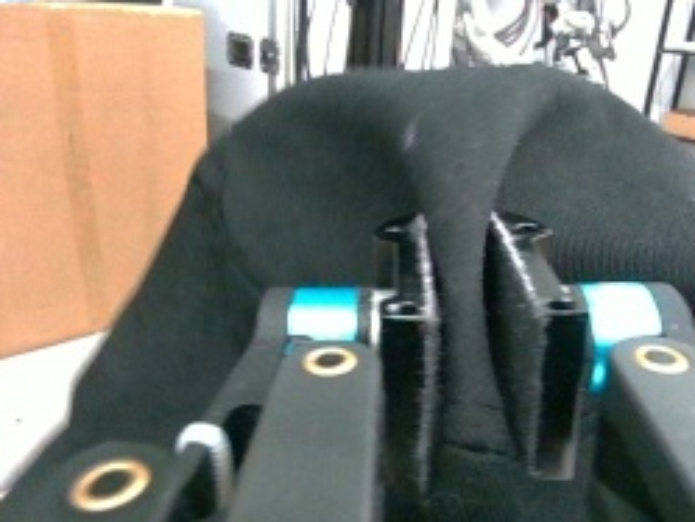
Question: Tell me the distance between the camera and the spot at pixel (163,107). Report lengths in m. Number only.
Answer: 1.77

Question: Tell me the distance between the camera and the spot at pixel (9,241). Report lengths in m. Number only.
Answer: 1.66

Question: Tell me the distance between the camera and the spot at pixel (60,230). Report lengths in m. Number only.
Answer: 1.73

